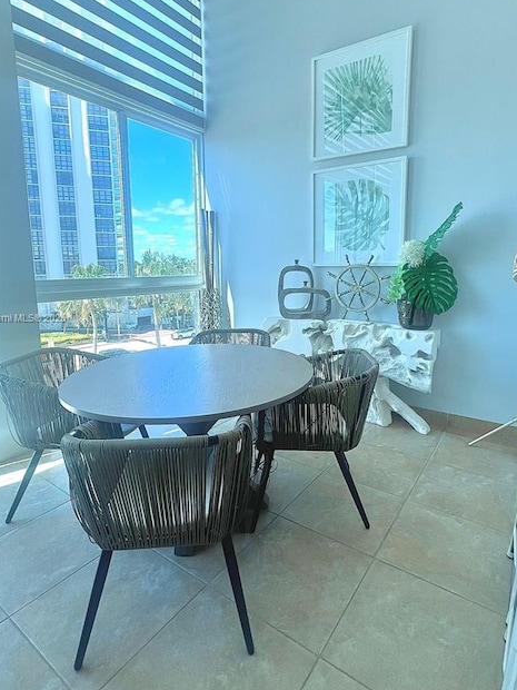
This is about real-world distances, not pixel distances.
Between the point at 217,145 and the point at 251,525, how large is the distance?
3.18 metres

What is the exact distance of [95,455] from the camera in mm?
973

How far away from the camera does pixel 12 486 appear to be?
207 cm

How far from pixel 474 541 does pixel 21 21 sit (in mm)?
3719

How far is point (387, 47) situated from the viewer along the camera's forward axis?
7.47 feet

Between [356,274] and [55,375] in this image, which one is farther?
[356,274]

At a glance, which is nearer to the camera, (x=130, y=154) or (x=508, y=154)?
(x=508, y=154)

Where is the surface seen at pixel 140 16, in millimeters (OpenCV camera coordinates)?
(-945, -2665, 2774)

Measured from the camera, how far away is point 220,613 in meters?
1.29

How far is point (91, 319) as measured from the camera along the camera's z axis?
113 inches

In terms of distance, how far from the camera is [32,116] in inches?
92.8

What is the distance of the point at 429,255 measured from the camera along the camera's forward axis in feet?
7.26

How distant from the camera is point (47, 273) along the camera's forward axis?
8.40ft

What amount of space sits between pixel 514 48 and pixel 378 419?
2459 mm

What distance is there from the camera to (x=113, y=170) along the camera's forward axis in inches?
112

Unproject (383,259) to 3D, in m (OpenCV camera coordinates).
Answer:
(0.92, -0.64, 2.57)

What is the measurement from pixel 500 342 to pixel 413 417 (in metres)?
0.76

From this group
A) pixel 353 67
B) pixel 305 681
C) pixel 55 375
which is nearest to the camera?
pixel 305 681

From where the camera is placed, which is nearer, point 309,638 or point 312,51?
point 309,638

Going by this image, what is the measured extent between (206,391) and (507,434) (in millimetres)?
2134

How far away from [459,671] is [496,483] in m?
1.09

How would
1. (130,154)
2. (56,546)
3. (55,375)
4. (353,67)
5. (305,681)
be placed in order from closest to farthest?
(305,681), (56,546), (55,375), (353,67), (130,154)

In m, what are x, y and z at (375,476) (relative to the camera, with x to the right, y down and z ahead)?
(0.65, 0.71, 2.01)
